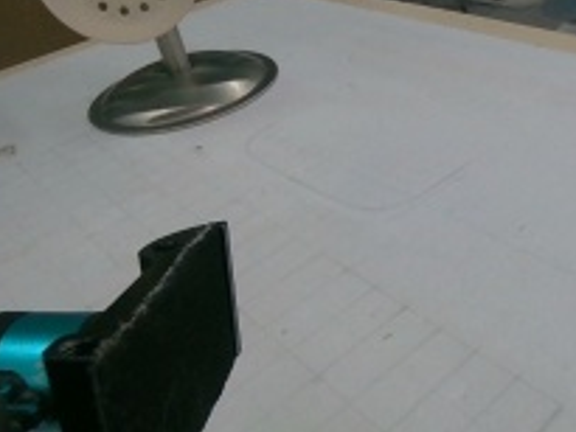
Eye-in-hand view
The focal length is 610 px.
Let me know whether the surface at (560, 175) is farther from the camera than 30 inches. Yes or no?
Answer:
No
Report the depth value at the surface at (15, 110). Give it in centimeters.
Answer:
That's 55.4 centimeters.
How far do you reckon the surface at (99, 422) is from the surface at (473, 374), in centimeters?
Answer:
Close to 17.4 centimeters.
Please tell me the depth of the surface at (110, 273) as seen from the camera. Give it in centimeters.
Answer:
The surface at (110, 273) sits about 32.4 centimeters away.
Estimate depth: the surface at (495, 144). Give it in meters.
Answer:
0.339 meters, roughly.
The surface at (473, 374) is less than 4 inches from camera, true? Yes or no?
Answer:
No
